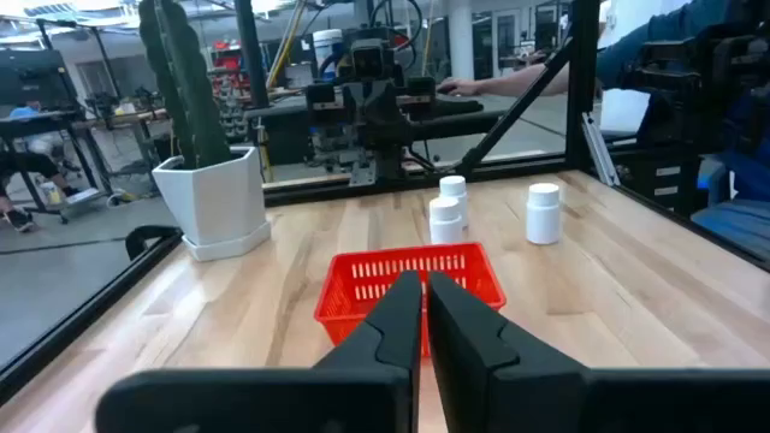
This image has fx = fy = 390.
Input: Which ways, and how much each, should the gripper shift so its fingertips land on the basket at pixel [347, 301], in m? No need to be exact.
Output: About 0.05 meters to the left, 0.16 meters down and 0.25 meters forward.
